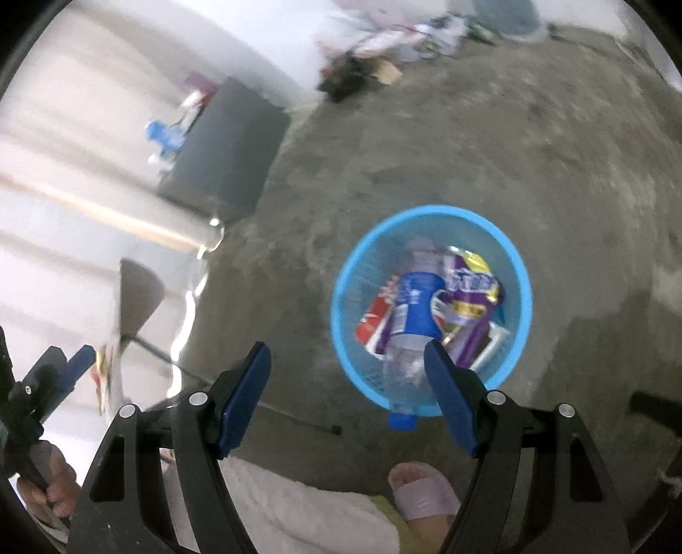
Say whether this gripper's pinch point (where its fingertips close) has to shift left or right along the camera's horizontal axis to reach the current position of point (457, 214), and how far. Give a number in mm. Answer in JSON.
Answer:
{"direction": "right", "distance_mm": 128}

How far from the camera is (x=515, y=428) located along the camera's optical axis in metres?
0.057

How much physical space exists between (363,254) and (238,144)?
87.3 centimetres

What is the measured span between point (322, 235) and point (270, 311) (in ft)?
0.857

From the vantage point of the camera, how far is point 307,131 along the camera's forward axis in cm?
90.7

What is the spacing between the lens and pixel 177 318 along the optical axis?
1.123m

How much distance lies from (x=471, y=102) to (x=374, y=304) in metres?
0.570

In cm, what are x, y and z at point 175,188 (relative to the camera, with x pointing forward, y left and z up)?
(77.7, 63.2, 33.8)

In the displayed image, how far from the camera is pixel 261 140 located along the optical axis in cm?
96.0

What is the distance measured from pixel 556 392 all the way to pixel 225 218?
1228 millimetres

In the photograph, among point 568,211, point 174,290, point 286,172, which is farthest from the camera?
point 174,290

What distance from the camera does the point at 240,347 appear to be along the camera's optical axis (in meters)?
0.782

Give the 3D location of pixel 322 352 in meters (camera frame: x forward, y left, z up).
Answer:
(0.577, 0.055, -0.162)

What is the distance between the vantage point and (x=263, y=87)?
36.00 inches

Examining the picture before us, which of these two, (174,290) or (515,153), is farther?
(174,290)

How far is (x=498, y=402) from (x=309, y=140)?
0.998m

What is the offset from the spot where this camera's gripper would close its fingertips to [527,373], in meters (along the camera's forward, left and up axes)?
(0.188, -0.278, -0.108)

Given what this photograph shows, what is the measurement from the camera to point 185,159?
28.79 inches

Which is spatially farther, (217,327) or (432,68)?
(217,327)

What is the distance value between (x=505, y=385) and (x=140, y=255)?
1365mm

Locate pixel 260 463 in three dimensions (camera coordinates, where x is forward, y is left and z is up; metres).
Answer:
(0.601, 0.252, -0.537)

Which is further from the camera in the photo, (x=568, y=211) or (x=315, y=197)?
(x=315, y=197)

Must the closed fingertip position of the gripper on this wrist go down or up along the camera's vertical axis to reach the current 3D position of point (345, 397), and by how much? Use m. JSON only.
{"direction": "down", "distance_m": 0.206}

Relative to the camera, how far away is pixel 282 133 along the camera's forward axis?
1036 mm

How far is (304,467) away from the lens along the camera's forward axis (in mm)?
514

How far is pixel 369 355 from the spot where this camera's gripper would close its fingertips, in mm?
207

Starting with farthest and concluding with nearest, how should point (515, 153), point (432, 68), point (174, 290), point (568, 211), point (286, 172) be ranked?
point (174, 290) → point (286, 172) → point (432, 68) → point (515, 153) → point (568, 211)
